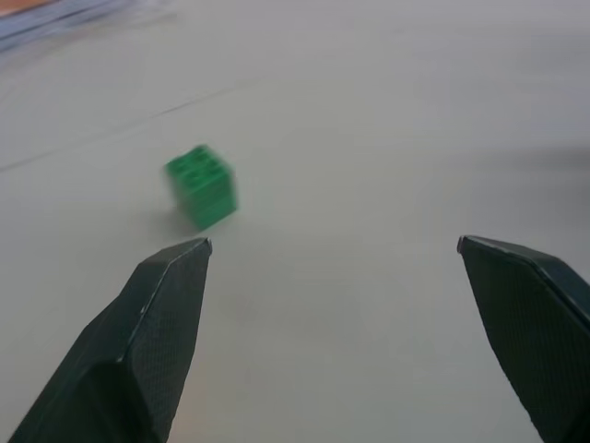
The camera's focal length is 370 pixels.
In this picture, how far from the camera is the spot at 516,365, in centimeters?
7.5 cm.

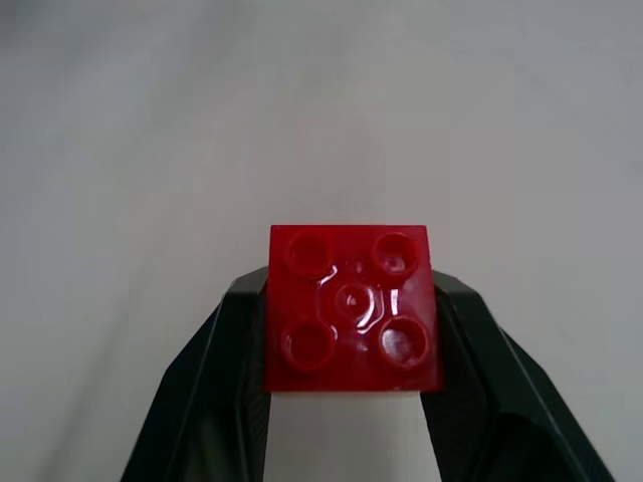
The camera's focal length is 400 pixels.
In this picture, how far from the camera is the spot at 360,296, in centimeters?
7.6 cm.

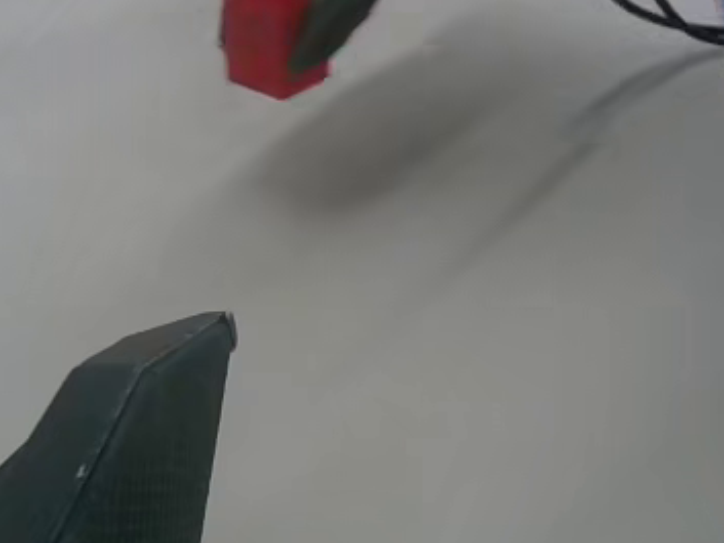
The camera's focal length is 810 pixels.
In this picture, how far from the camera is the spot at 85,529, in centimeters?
6.3 cm.

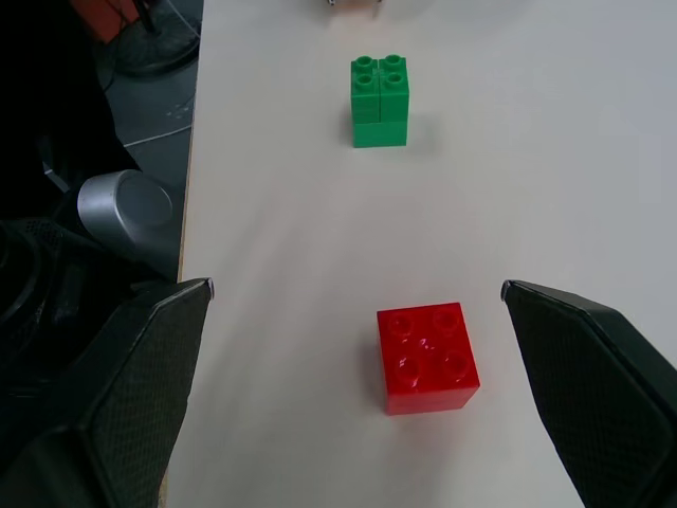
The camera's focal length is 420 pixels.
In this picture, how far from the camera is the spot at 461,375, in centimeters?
13.7 cm.

